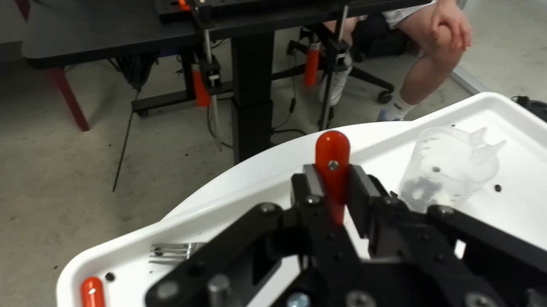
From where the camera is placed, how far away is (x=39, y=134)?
1.32 meters

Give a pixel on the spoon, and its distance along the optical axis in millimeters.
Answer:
[332, 149], 162 millimeters

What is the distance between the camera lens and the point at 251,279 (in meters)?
0.11

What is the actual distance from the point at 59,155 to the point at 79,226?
364 mm

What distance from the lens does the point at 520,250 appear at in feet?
0.33

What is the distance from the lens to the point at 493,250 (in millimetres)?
102

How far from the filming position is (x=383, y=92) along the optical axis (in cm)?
152.8

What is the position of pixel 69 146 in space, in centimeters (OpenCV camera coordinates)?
(-83.0, -2.6, 128.1)

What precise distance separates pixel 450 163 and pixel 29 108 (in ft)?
5.53

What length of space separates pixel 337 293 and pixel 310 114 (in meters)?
1.39

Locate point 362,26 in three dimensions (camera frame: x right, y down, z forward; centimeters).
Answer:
(33.5, -47.7, 117.8)

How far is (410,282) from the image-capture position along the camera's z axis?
0.09 metres

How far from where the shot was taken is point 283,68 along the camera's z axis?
5.288 ft

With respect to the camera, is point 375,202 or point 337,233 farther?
point 375,202

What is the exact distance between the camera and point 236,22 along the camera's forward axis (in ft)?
1.36

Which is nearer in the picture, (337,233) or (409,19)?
(337,233)

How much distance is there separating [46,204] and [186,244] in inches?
41.18

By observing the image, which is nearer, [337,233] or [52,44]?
[337,233]
